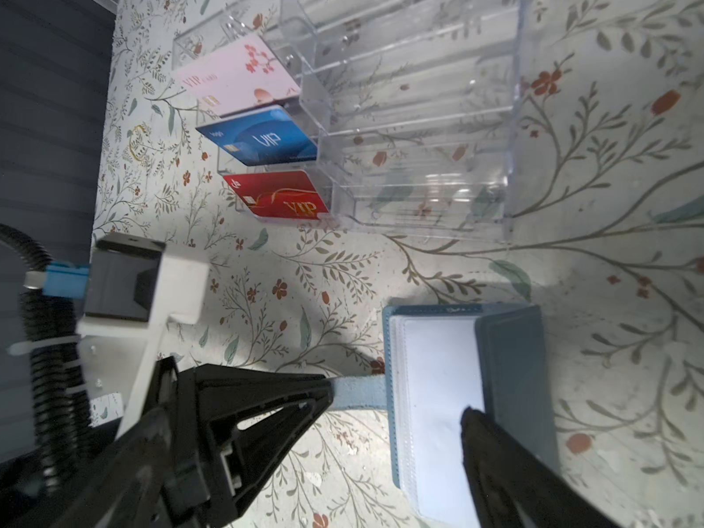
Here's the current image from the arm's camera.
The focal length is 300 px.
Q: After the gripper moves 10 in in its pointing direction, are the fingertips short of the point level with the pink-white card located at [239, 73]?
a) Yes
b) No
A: b
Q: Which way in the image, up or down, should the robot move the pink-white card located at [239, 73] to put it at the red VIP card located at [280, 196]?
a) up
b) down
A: b
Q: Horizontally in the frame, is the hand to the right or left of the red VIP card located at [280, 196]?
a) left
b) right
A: b
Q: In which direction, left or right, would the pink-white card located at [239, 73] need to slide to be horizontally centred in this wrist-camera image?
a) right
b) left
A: a
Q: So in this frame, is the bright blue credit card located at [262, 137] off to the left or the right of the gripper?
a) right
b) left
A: b
